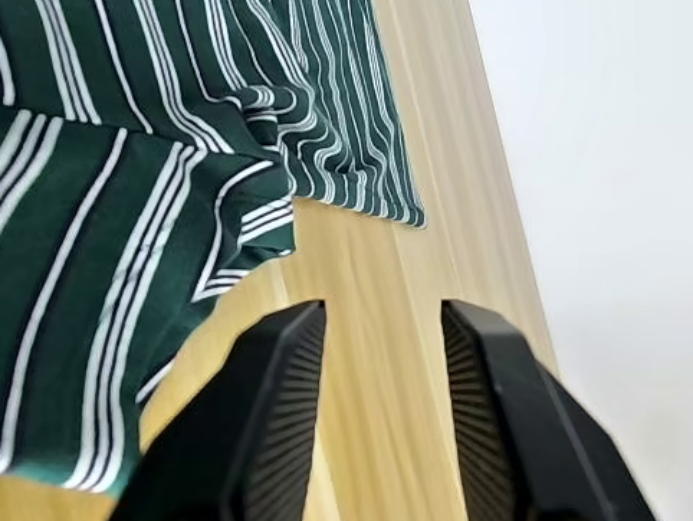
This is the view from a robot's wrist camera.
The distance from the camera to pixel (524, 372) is 2.7 inches.
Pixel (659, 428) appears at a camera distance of 25.1 inches.
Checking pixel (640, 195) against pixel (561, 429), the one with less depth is pixel (561, 429).
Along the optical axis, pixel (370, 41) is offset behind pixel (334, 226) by 4.0 inches.
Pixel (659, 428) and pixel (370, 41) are 26.3 inches apart.
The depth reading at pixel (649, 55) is 23.5 inches.
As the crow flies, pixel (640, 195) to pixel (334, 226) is 21.5 inches.
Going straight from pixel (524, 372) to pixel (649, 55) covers 27.9 inches.
